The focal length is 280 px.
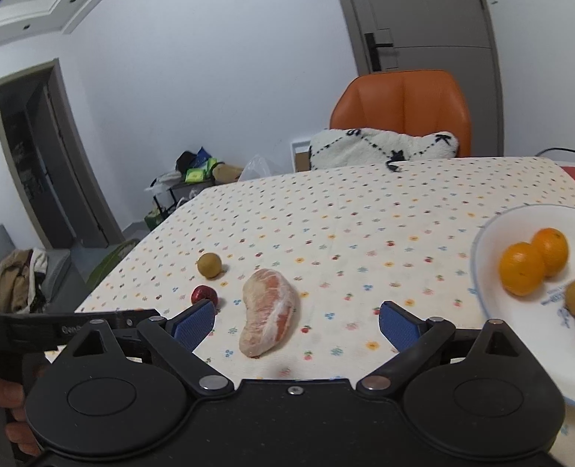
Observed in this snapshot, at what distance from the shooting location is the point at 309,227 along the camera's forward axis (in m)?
0.326

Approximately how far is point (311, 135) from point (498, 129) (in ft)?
3.891

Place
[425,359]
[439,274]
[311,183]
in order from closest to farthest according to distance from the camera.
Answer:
1. [425,359]
2. [439,274]
3. [311,183]

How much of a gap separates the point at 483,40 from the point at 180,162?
211.1 centimetres

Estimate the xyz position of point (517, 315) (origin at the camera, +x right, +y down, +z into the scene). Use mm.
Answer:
(161, 57, 139)

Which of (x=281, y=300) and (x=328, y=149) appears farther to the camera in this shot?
(x=328, y=149)

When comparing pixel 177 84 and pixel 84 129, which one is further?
pixel 84 129

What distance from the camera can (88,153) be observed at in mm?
2029

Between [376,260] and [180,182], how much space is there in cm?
187.7

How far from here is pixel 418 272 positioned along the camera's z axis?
21.5 centimetres

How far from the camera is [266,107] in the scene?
5.254 feet

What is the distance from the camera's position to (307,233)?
12.42 inches

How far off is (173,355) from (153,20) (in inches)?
89.23

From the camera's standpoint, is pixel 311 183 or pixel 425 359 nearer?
pixel 425 359

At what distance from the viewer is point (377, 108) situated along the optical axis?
2.659 feet

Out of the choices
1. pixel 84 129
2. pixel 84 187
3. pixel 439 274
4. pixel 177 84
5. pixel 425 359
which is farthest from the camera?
pixel 84 187

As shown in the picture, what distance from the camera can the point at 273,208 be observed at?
0.401 metres

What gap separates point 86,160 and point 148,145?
74.8 centimetres

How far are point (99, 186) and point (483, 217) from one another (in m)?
2.834

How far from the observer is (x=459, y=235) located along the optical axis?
0.237 metres

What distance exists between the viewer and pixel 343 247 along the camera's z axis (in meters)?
0.274

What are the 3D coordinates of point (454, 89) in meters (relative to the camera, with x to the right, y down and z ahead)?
(0.472, -0.415, 0.610)

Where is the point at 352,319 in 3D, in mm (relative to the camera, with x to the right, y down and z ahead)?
(48, 63, 195)
